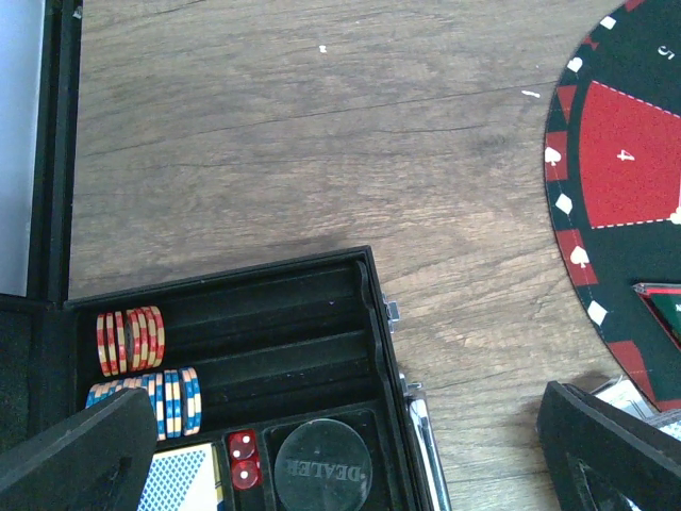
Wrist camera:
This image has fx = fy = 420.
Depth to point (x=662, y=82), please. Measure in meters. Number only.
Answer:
0.347
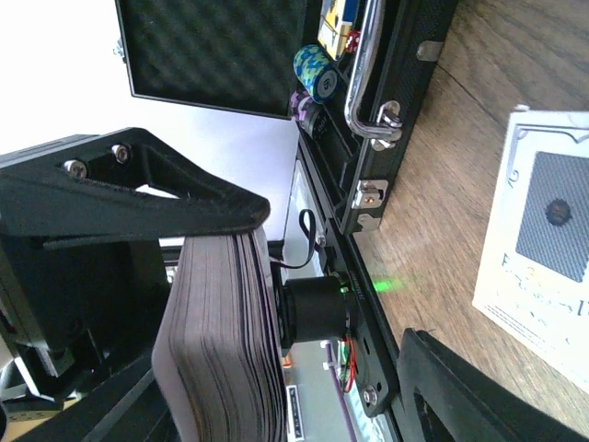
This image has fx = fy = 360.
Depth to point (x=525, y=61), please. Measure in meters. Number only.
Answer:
0.157
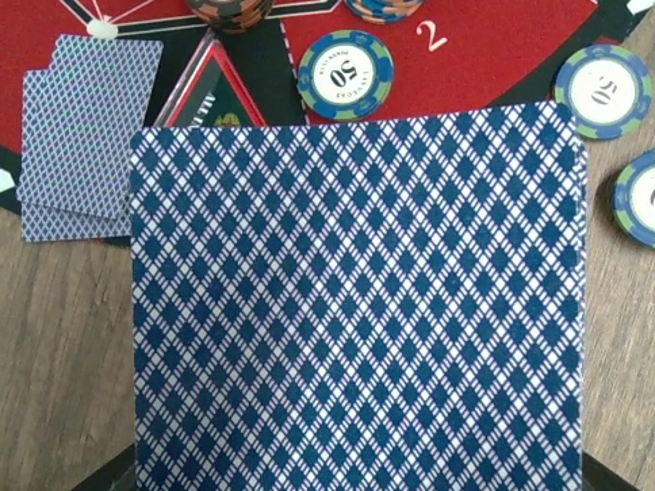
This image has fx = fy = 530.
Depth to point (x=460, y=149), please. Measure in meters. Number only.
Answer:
0.068
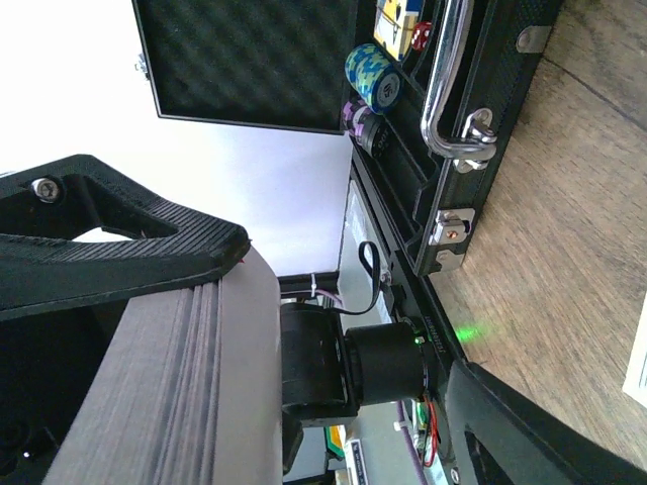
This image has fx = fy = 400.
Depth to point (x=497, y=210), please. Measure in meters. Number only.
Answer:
0.225
